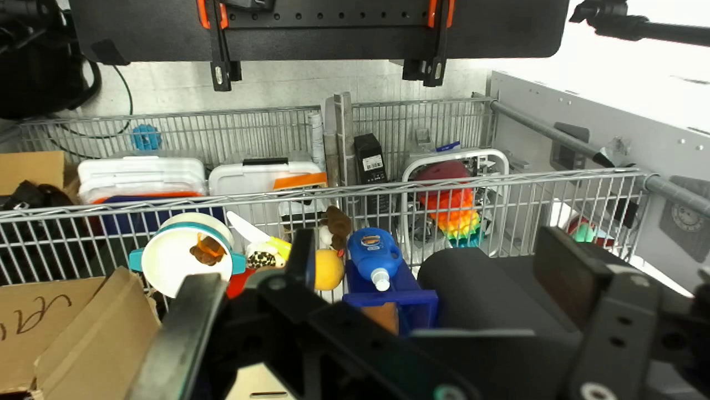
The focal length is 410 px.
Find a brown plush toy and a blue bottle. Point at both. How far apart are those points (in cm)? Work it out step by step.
Brown plush toy: pixel (336, 228), depth ≈ 62.2 cm
Blue bottle: pixel (375, 254), depth ≈ 59.6 cm
Gap across the image ≈ 6.9 cm
Depth gap = 62.2 - 59.6 = 2.6 cm
Total distance = sqrt(gap across the image^2 + depth gap^2) = sqrt(6.9^2 + 2.6^2) = 7.4 cm
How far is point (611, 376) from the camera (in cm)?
7.3
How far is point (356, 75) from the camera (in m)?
1.25
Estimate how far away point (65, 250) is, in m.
0.66
